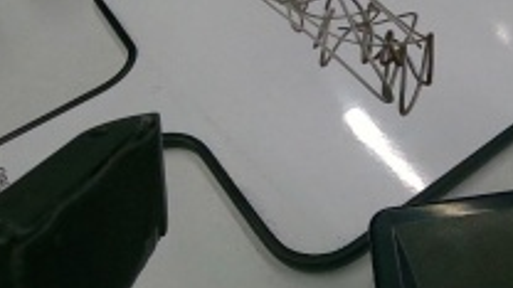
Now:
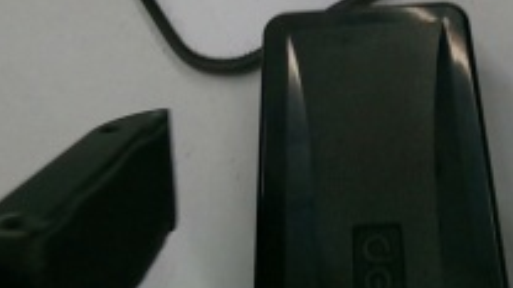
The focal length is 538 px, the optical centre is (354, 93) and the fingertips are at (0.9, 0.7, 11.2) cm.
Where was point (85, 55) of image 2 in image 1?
[182, 259]
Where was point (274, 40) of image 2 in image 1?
[380, 233]
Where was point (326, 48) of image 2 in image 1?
[429, 236]
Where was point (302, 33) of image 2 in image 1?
[404, 224]
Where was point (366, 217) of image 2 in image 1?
out of view
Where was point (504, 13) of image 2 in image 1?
out of view
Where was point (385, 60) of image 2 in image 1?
[487, 245]
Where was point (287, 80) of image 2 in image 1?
[396, 268]
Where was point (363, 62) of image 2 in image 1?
[467, 248]
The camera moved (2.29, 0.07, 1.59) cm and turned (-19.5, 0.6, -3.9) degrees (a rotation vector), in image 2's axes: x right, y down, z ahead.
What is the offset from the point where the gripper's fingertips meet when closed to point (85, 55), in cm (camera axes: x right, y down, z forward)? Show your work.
In image 1: (182, 259)
Lens distortion: small
Without the rotation = (182, 259) rotated by (19.5, -0.6, 3.9) degrees = (178, 60)
Disparity in x = 178 − 85 = 93 px
Pixels from centre = 178 − 354 = -176 px
Depth = (focal length × move right − pixels from centre × move ahead) ÷ disparity = (538 × 2.29 − (-176) × 1.59) ÷ 93 = (1232.02 − (-279.84)) ÷ 93 = 1511.86 ÷ 93 = 16.3 cm
Right of the camera = (x − centre x) × depth ÷ focal length = (85 − 354) × 16.3 ÷ 538 = -8.2 cm
Down from the camera = (y − centre y) × depth ÷ focal length = (55 − 93) × 16.3 ÷ 538 = -1.2 cm
Offset = (right, down, depth) − fingertips = (-8.2, -1.2, 16.3) − (0.9, 0.7, 11.2) = (-9.1, -1.9, 5.1) cm
Would the fingertips close on that exact spot? no
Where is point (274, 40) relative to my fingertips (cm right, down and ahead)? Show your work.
In image 1: (380, 233)
Lens distortion: small
Without the rotation = (380, 233) rotated by (19.5, -0.6, 3.9) degrees = (370, 48)
Disparity in x = 370 − 274 = 96 px
Pixels from centre = 370 − 354 = 16 px
Depth = (focal length × move right − pixels from centre × move ahead) ÷ disparity = (538 × 2.29 − 16 × 1.59) ÷ 96 = (1232.02 − 25.44) ÷ 96 = 1206.58 ÷ 96 = 12.6 cm
Right of the camera = (x − centre x) × depth ÷ focal length = (274 − 354) × 12.6 ÷ 538 = -1.9 cm
Down from the camera = (y − centre y) × depth ÷ focal length = (40 − 93) × 12.6 ÷ 538 = -1.2 cm
Offset = (right, down, depth) − fingertips = (-1.9, -1.2, 12.6) − (0.9, 0.7, 11.2) = (-2.8, -1.9, 1.4) cm
Would the fingertips close on that exact spot? no
